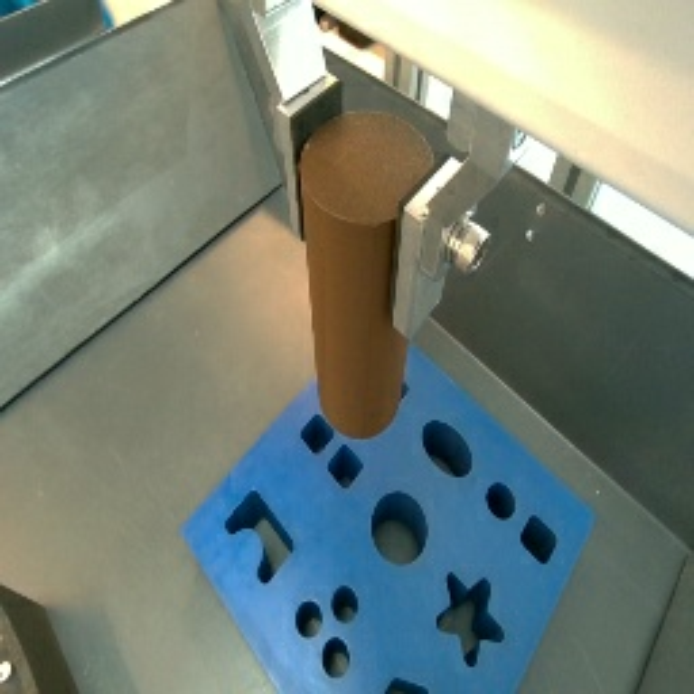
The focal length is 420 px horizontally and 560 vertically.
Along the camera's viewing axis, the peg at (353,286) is 12.7 cm out.
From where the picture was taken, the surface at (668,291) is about 28.6 cm away.
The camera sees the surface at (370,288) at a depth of 12.8 cm.
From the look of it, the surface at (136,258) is 49.5 cm from the camera.
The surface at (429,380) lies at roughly 38.0 cm from the camera.
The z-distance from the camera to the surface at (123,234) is 48.8 cm.
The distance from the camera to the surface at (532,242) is 34.2 cm.
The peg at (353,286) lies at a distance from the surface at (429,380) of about 26.7 cm.
